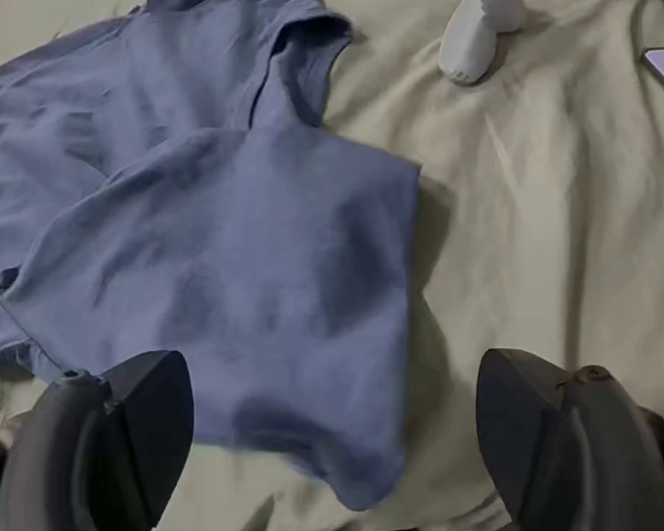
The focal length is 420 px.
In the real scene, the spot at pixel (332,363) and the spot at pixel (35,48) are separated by 531 mm, point to point.
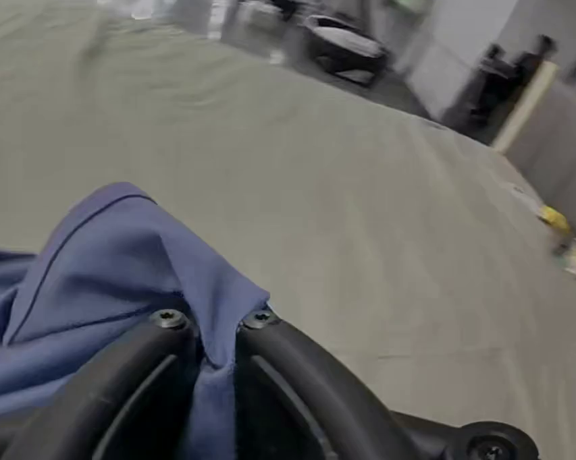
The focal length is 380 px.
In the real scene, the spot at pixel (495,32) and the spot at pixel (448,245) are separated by 2567 mm, point to point.
